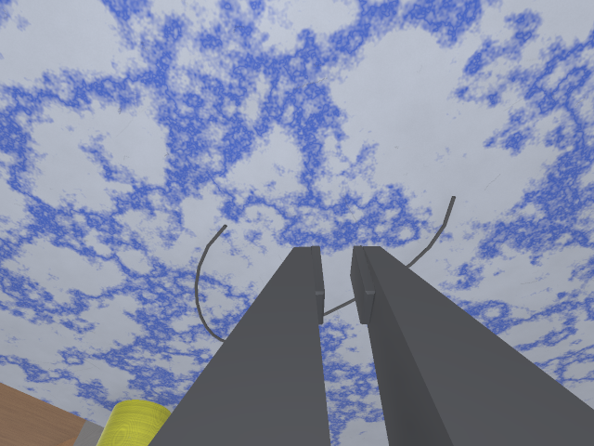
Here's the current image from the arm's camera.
**Question:** Kindly provide the distance between the point at (459,190) and the point at (496,203). Answer in centimetres. Round it.
**Answer:** They're about 3 cm apart.

**Question:** Give me the range from the camera to the point at (355,428). Answer in centimetres. Round it.
**Answer:** 47 cm.

**Question:** From this vantage point, how far off is the point at (348,192) in centimetres? Round it.
**Answer:** It's about 24 cm away.

**Question:** Tell me how much more distant the point at (68,319) is than the point at (496,203). Answer in centimetres. Round it.
**Answer:** Approximately 8 cm.

**Question:** how far is it the point at (355,428) to the point at (171,148)
Answer in centimetres. Round it.
**Answer:** ~47 cm

**Question:** Looking at this photo, what's the depth of the point at (459,190) in centimetres? Round it.
**Answer:** Its depth is about 24 cm.

